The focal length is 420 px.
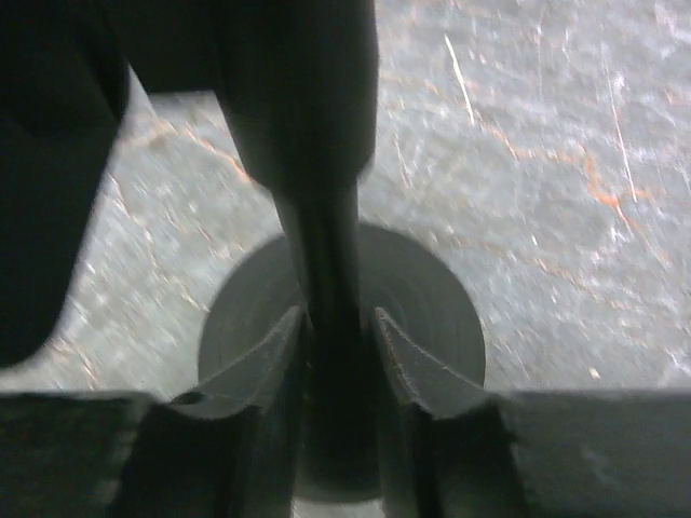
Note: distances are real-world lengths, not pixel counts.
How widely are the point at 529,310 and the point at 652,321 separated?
0.052m

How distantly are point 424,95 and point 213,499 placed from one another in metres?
0.232

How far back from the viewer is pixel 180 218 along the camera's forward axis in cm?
21.2

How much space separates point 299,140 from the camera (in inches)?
2.75

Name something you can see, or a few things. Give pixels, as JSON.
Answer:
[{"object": "phone stand", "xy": [437, 318]}]

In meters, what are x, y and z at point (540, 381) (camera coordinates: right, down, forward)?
(0.080, 0.049, 0.171)

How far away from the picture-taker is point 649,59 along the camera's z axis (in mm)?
243

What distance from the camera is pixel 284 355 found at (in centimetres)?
9.9

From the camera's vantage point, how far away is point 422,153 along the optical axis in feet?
0.727

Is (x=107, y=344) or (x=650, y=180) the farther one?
(x=650, y=180)

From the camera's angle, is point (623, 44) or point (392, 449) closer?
point (392, 449)

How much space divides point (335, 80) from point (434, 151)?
0.168 metres

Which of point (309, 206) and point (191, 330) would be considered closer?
point (309, 206)

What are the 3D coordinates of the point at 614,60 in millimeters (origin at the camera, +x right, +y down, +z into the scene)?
(159, -116, 244)

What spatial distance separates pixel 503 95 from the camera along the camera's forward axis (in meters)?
0.237

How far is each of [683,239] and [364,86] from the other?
20.1 centimetres

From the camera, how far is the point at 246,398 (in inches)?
2.94

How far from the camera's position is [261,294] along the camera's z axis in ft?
0.606
